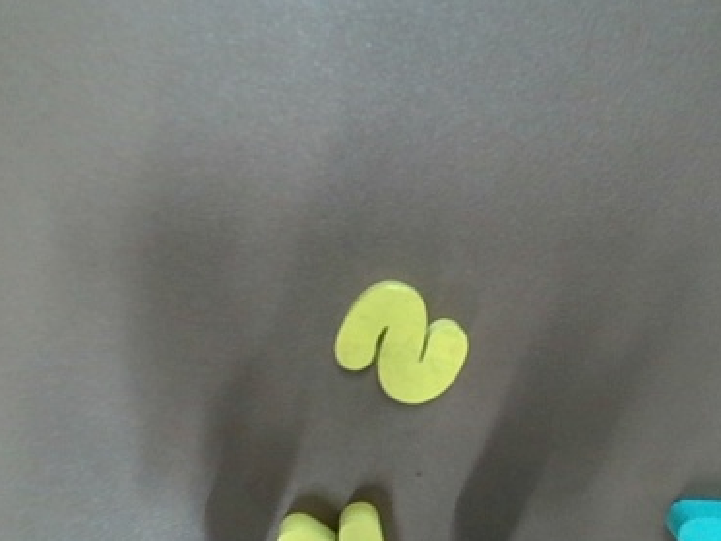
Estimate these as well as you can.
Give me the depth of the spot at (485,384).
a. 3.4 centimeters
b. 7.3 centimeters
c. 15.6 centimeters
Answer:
c.
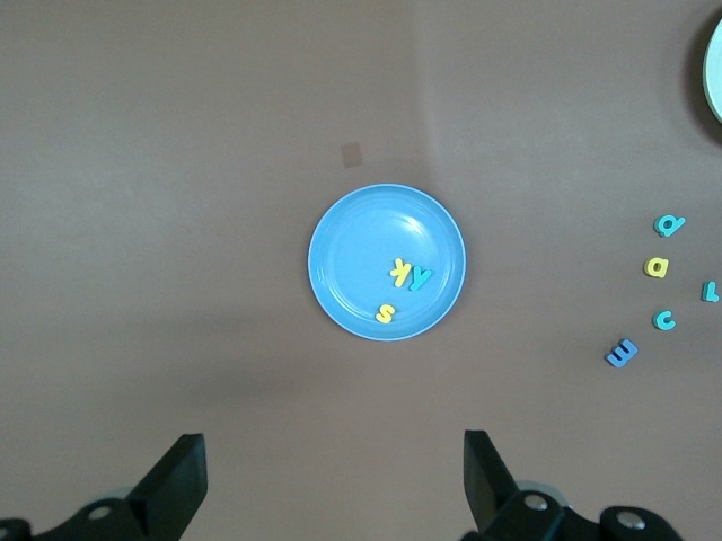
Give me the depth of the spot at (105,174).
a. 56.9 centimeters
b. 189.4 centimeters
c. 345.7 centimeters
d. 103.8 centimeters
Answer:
a.
